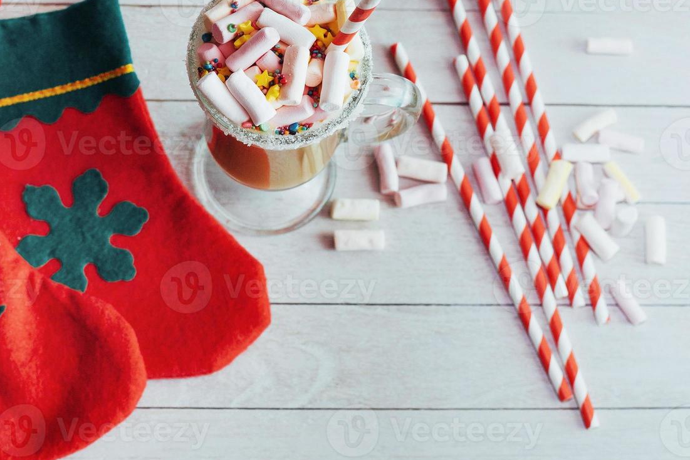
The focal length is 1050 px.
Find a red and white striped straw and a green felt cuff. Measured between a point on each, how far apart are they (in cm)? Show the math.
Red and white striped straw: pixel (528, 249), depth ≈ 50.6 cm
Green felt cuff: pixel (22, 62), depth ≈ 50.4 cm
Offset across the image ≈ 26.0 cm
Depth offset = 50.6 - 50.4 = 0.2 cm
Total distance = √(offset across the image² + depth offset²) = √(26.0² + 0.2²) = 26.0 cm
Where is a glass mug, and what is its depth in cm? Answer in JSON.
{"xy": [297, 158], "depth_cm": 44.9}
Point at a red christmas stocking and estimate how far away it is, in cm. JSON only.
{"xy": [89, 178], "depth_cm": 50.5}
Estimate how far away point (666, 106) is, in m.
0.531
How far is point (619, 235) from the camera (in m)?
0.514
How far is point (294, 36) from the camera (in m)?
0.409
